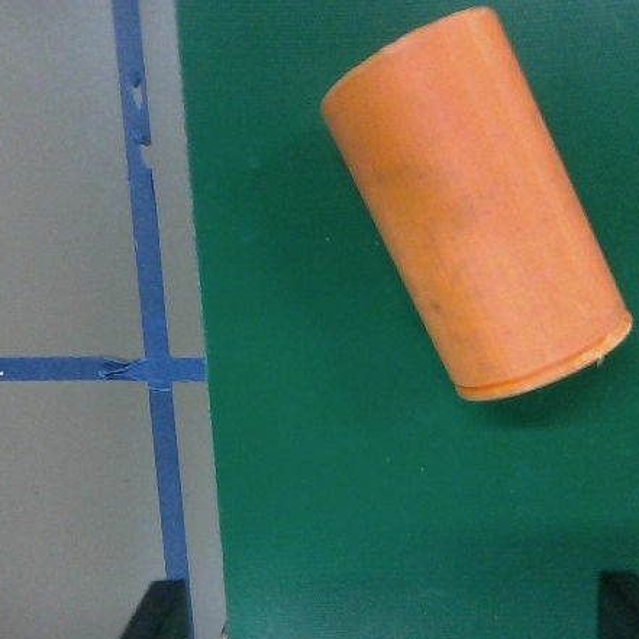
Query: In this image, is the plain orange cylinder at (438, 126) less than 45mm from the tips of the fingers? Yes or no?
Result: No.
